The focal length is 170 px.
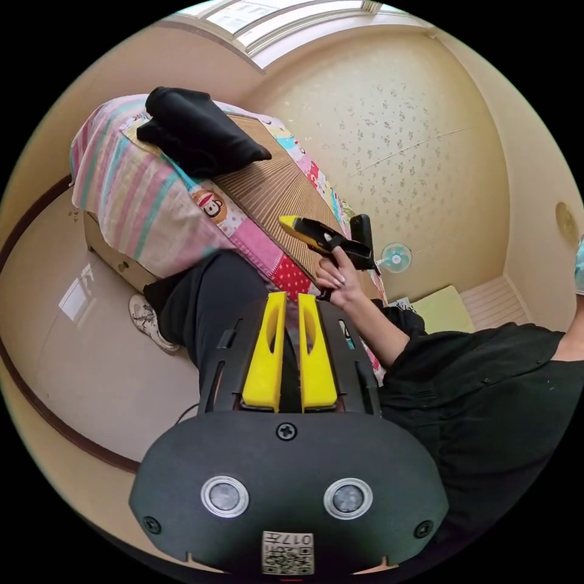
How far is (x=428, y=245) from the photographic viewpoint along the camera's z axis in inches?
84.72

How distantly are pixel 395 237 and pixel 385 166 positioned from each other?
3.442ft

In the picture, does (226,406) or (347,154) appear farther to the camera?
(347,154)

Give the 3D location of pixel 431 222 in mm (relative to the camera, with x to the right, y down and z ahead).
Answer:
(1944, -1107, 1861)

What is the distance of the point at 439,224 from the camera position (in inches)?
72.38

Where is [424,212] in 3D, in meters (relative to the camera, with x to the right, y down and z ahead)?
(1.771, -1.197, 1.772)

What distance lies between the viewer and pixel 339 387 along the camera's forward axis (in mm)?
67

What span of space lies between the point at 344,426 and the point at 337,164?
2229mm

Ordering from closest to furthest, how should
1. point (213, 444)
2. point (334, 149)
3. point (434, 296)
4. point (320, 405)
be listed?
point (213, 444)
point (320, 405)
point (334, 149)
point (434, 296)

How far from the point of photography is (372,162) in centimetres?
146.3

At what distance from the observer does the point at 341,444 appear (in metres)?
0.043

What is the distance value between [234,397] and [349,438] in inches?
1.83

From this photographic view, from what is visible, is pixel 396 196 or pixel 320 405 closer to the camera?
pixel 320 405

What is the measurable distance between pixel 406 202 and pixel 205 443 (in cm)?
260.7

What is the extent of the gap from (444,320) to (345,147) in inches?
122.57

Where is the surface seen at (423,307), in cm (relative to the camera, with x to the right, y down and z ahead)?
(247.5, 14.9, 279.8)

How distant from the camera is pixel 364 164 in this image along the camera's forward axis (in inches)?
59.30

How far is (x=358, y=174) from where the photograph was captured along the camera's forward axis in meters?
1.609

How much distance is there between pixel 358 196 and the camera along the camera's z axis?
1.827 metres

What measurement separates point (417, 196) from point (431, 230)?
2.057ft

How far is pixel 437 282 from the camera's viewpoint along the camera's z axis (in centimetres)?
264.5

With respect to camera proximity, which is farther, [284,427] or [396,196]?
[396,196]

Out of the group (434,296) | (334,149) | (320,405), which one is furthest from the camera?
(434,296)
